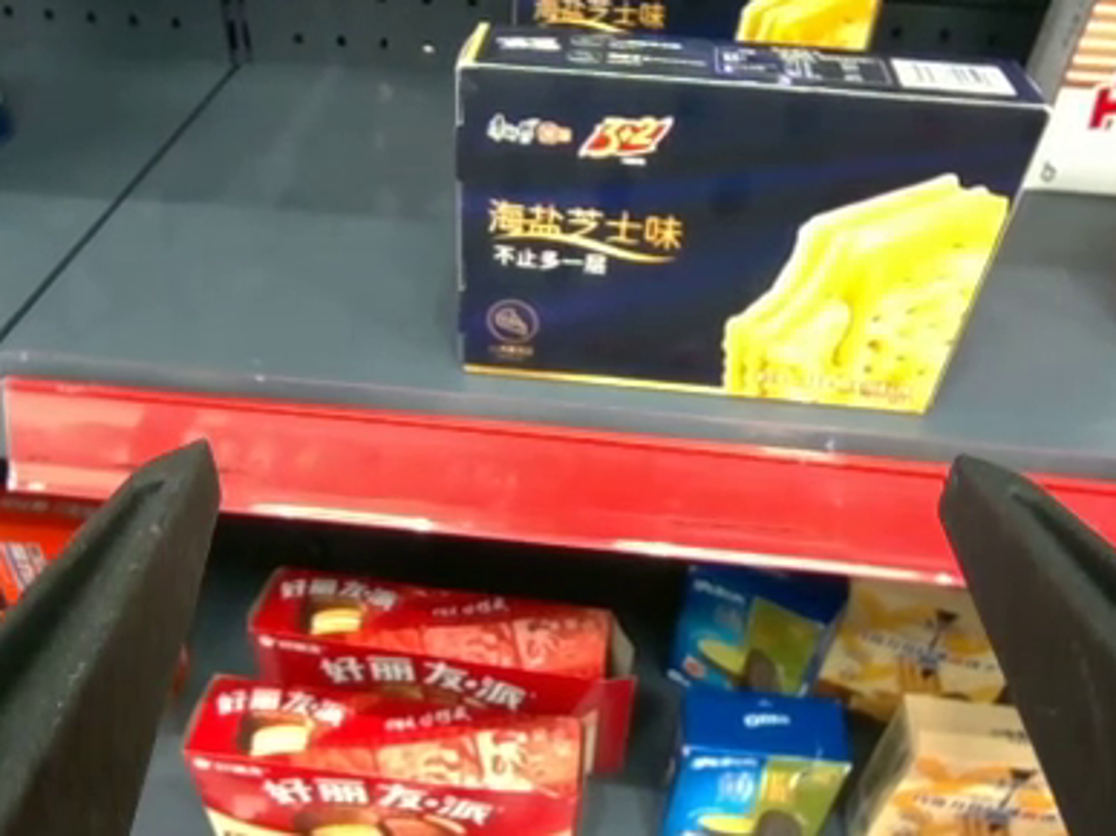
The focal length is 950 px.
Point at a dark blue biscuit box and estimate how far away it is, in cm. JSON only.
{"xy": [765, 753], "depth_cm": 46.6}
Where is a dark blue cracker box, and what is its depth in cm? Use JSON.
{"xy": [739, 200], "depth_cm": 24.0}
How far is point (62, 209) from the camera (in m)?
0.361
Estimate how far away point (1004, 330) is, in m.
0.313
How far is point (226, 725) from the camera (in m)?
0.495
